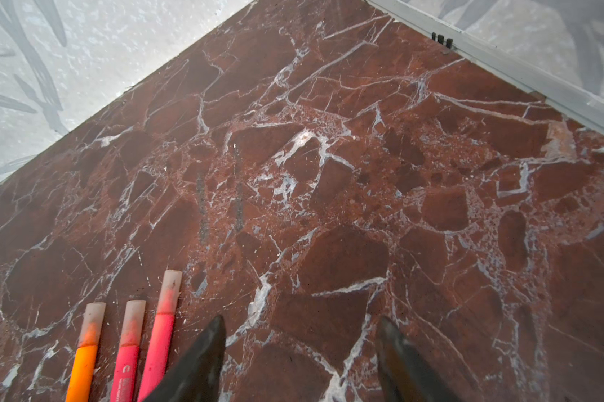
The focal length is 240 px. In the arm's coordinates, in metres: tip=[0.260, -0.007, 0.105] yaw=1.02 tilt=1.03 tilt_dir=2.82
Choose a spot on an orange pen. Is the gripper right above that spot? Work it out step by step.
Orange pen: pixel (86, 354)
Going straight down, the gripper lands at: (342, 331)
Gap right in the image ≈ -0.233 m
Gap up in the image ≈ -0.015 m
Image right, in the arm's axes = (cos(yaw), sin(yaw)) = (cos(1.02), sin(1.02)) = (0.523, 0.852)
Image up, in the arm's axes = (-sin(yaw), cos(yaw)) = (-0.852, 0.523)
Move = gap right · image right + gap up · image up = -0.233 · (0.523, 0.852) + (-0.015) · (-0.852, 0.523) = (-0.109, -0.206) m
Target = tip + move = (0.260, -0.007) + (-0.109, -0.206) = (0.151, -0.213) m
Distance to move = √((-0.109)² + (-0.206)²) = 0.233 m
Lined up (within 0.02 m)? 0.233 ≥ 0.02, so no
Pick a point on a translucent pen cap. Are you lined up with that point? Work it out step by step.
Translucent pen cap: pixel (93, 317)
Going straight down, the gripper lands at: (342, 331)
Gap right in the image ≈ -0.241 m
Gap up in the image ≈ 0.014 m
Image right, in the arm's axes = (cos(yaw), sin(yaw)) = (cos(1.02), sin(1.02)) = (0.523, 0.852)
Image up, in the arm's axes = (-sin(yaw), cos(yaw)) = (-0.852, 0.523)
Move = gap right · image right + gap up · image up = -0.241 · (0.523, 0.852) + 0.014 · (-0.852, 0.523) = (-0.138, -0.198) m
Target = tip + move = (0.260, -0.007) + (-0.138, -0.198) = (0.122, -0.205) m
Distance to move = √((-0.138)² + (-0.198)²) = 0.241 m
Lined up (within 0.02 m)? 0.241 ≥ 0.02, so no
